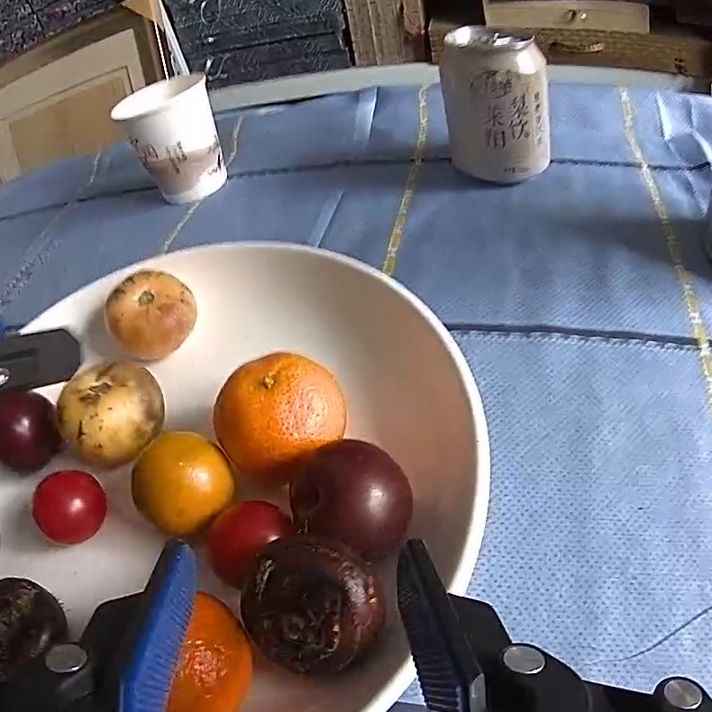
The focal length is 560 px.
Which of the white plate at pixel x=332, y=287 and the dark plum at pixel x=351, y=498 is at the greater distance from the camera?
Looks like the white plate.

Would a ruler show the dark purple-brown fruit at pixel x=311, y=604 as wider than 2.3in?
No

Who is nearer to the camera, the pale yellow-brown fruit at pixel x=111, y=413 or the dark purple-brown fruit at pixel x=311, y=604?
The dark purple-brown fruit, it seems.

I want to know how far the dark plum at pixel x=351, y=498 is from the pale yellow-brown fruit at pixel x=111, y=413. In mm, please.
roughly 106mm

